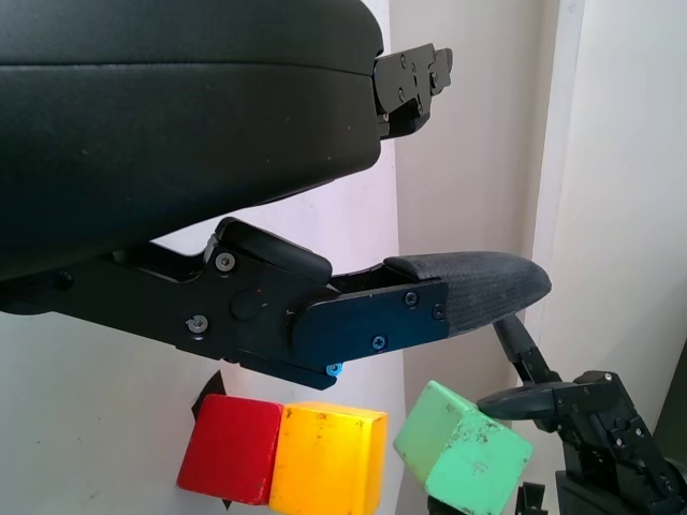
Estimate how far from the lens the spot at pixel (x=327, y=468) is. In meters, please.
0.204
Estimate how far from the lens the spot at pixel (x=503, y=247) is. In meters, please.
0.633
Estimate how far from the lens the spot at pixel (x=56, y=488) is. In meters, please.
0.152
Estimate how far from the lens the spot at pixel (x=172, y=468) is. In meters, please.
0.206
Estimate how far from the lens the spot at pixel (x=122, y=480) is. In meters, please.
0.179
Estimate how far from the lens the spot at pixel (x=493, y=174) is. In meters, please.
0.596
